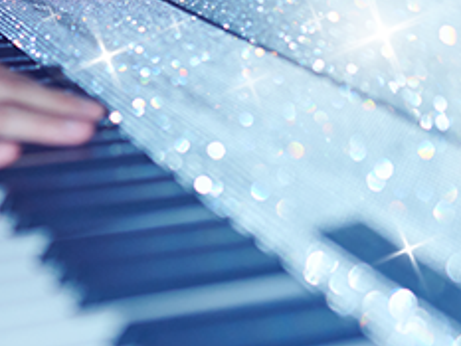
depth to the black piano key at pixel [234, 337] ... 34.9cm.
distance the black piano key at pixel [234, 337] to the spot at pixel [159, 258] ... 5.1cm.
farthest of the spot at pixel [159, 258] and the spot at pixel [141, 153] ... The spot at pixel [141, 153].
